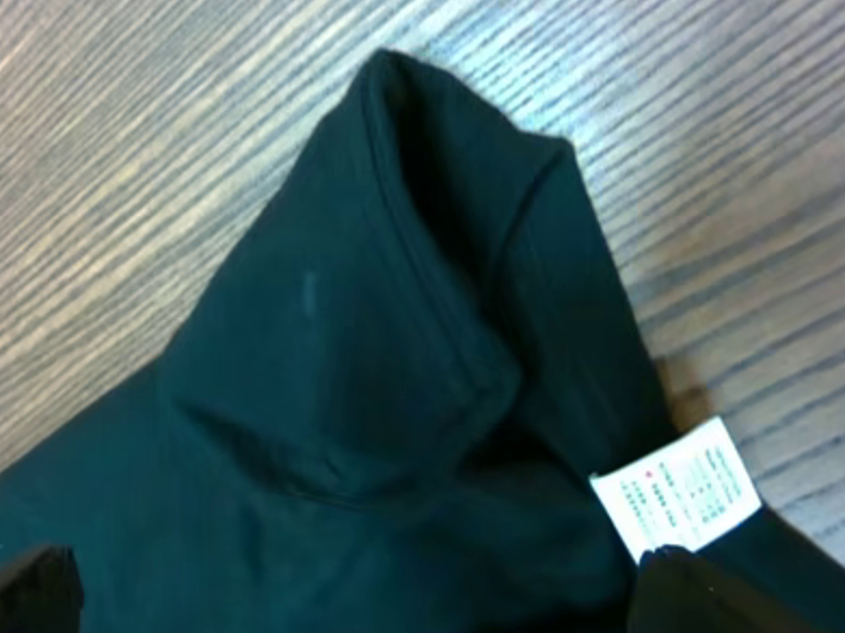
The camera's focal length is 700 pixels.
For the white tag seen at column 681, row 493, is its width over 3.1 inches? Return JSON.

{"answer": false}

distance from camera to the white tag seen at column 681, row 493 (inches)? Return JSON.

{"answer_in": 7.0}

